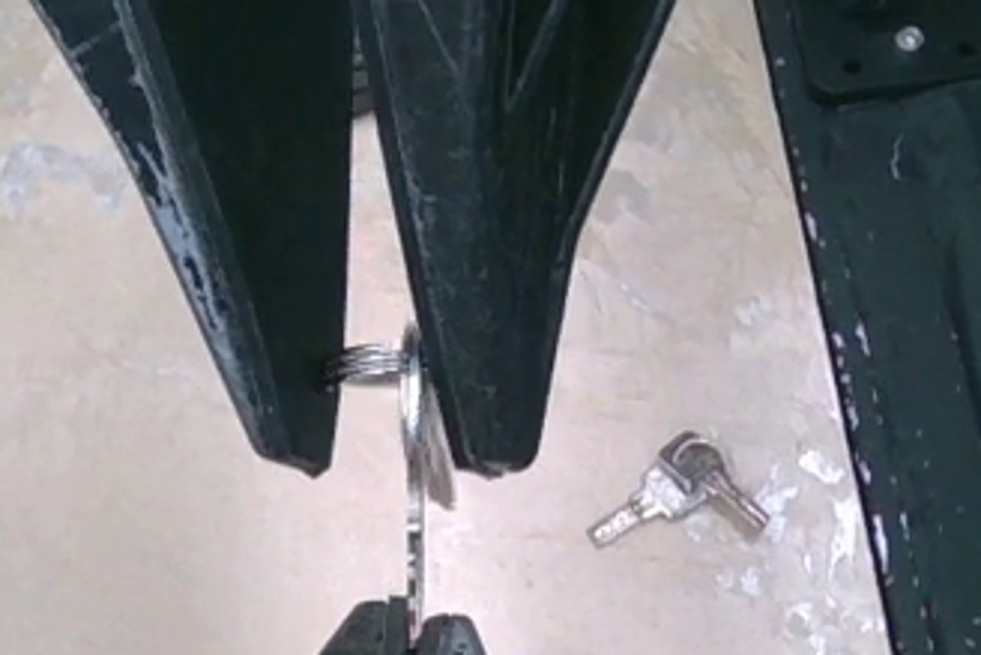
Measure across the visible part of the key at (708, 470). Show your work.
Actual size ≈ 4.0 cm
Edge pixels: (675, 439), (767, 525)
Size in the image = √((767 - 675)² + (525 - 439)²) = 126 px
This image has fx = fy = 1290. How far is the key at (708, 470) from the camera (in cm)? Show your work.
Distance = focal length · actual size / size in the image = 1290 · 4.0 / 126 = 41.0 cm
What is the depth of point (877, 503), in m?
0.41
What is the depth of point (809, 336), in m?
0.43
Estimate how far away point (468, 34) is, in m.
0.11
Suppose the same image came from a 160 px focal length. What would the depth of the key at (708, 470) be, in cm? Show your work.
Distance = focal length · actual size / size in the image = 160 · 4.0 / 126 = 5.1 cm
